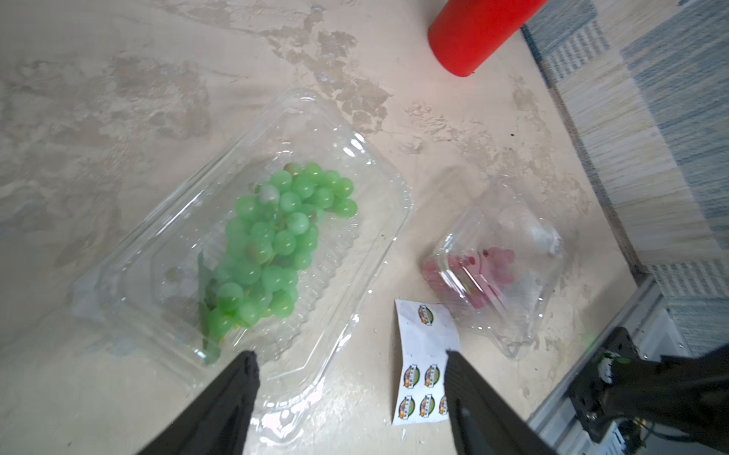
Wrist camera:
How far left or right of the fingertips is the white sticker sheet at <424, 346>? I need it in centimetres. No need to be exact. Right: 8 centimetres.
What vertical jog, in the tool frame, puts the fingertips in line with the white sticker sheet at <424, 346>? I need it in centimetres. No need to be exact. Down: 15 centimetres.
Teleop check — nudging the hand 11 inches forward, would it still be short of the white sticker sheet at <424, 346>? No.
